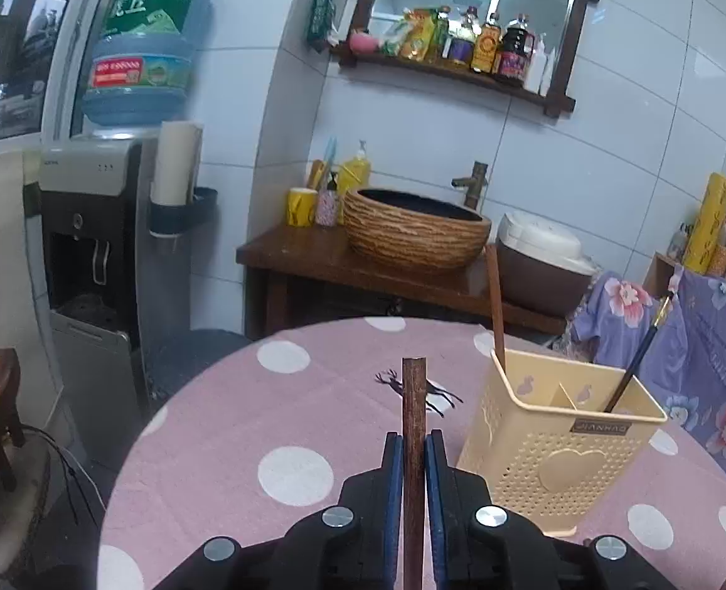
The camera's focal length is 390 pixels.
How far away from the viewer does the point at (691, 140) sit? Round it.
Answer: Roughly 94 centimetres
Give an estimate of the distance between the point at (132, 386) and the point at (565, 187). Round it.
Answer: Roughly 139 centimetres
does the point at (617, 324) sit closer to the lens than the point at (560, 417) does
Answer: Nope
Judging by depth only, is the point at (132, 386) nearer to the viewer than the point at (181, 317)?
Answer: Yep
